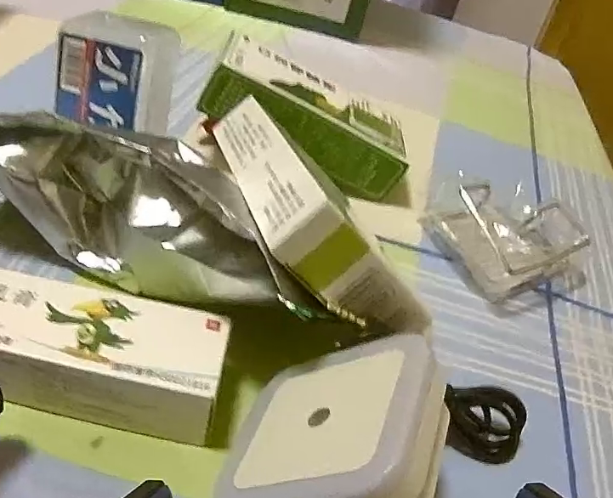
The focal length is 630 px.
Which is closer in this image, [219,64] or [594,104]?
[219,64]

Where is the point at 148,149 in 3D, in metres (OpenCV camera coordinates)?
(-0.059, -0.038, 0.231)

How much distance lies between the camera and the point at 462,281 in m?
0.311

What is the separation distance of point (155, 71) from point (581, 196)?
29.9 centimetres

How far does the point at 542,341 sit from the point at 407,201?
0.368ft

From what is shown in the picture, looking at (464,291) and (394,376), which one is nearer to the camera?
(394,376)

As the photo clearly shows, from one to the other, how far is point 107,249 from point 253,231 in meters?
0.079

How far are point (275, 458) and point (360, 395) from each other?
0.030 m

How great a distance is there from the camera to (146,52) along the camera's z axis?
0.874 feet

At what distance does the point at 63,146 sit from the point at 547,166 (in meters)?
0.338

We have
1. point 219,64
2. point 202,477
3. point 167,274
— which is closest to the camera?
point 202,477

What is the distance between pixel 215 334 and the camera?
213 millimetres

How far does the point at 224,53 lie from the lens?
31.2 centimetres

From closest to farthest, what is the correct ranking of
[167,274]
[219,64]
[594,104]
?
[167,274] < [219,64] < [594,104]

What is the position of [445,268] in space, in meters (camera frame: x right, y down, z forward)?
(0.070, 0.009, 0.318)

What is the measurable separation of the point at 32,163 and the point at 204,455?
13.5cm

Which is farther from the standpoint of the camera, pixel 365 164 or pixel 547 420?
pixel 365 164

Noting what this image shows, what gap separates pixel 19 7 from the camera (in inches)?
18.78

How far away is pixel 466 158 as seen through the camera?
0.418m

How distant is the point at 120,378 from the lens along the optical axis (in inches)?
7.48

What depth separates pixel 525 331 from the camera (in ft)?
0.963

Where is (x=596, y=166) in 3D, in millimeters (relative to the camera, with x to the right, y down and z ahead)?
(228, -71, 466)

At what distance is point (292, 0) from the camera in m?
0.524
